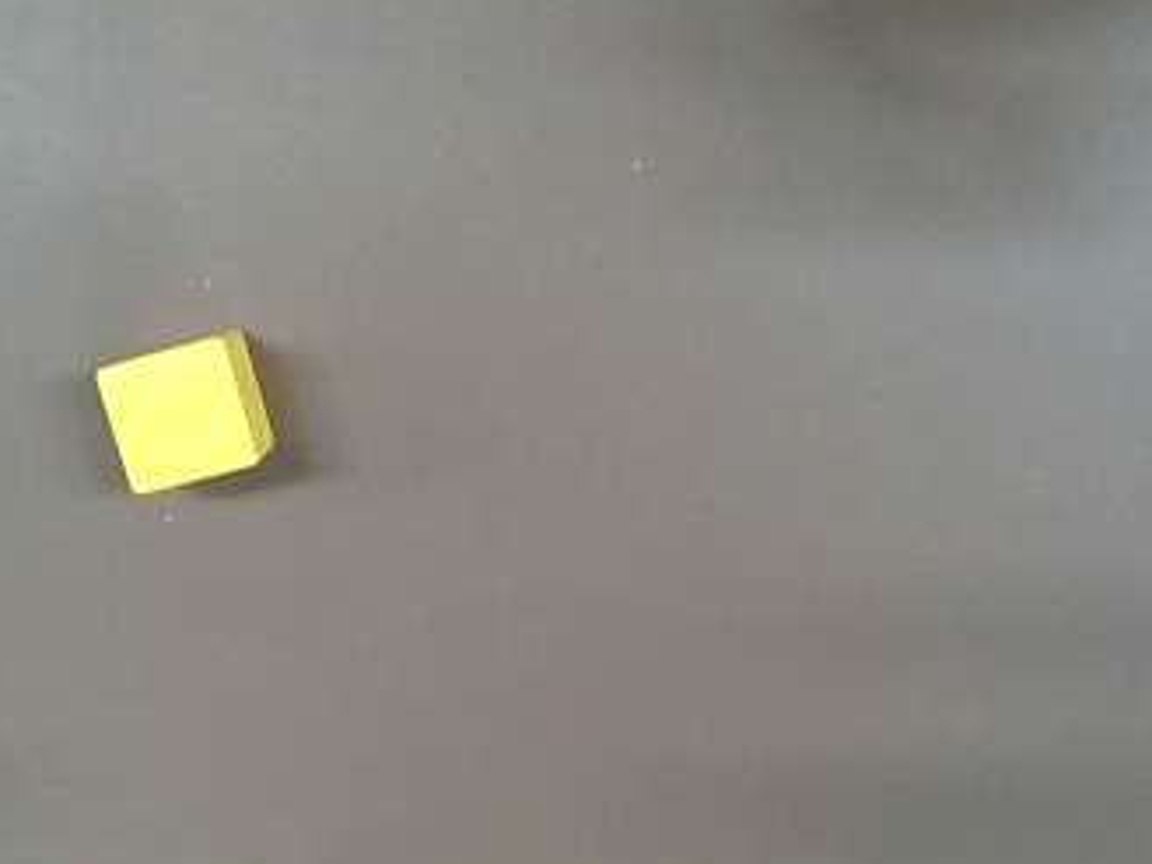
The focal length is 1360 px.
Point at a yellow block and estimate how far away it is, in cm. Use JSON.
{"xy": [183, 414], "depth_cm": 50.2}
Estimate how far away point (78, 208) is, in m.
0.530
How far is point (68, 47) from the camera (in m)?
0.516
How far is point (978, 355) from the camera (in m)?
0.534
